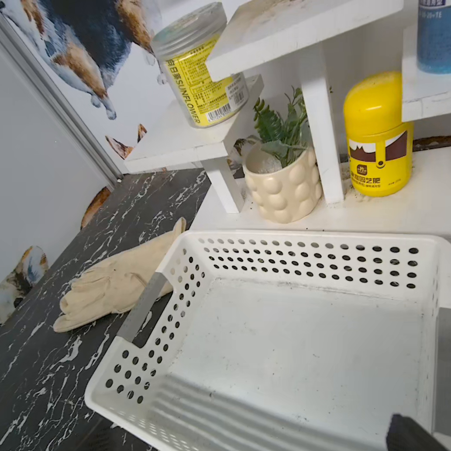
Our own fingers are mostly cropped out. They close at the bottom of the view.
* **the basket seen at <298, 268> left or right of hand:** right
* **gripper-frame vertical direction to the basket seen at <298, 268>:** down
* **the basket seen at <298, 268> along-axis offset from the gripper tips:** 24.6 centimetres
